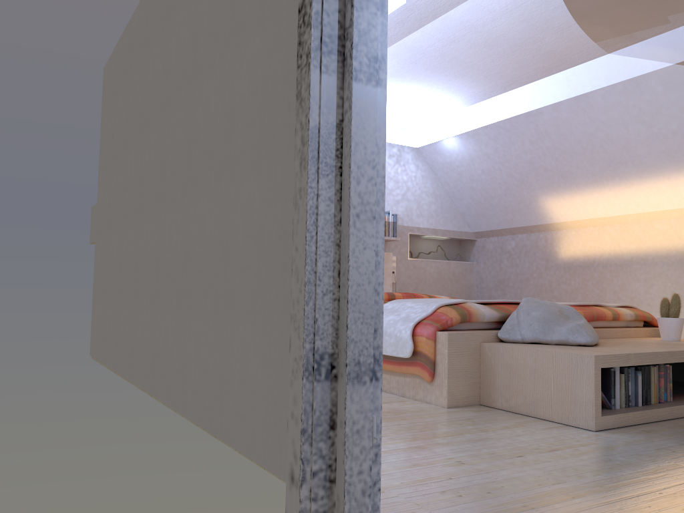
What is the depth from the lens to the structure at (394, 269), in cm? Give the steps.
Edge pixels: (394, 256), (393, 283)
Physical size parallel to the image plane ~ 29.2 cm
Apparent size = sqrt((394 - 393)**2 + (283 - 256)**2) = 27 px
Focal length ~ 590 px
Distance from the camera = focal length * physical size / apparent size = 590 * 29.2 / 27 = 638.1 cm
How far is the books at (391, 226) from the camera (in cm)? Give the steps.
Edge pixels: (391, 211), (390, 237)
Physical size parallel to the image plane ~ 28.1 cm
Apparent size = sqrt((391 - 390)**2 + (237 - 211)**2) = 26 px
Distance from the camera = focal length * physical size / apparent size = 590 * 28.1 / 26 = 637.7 cm
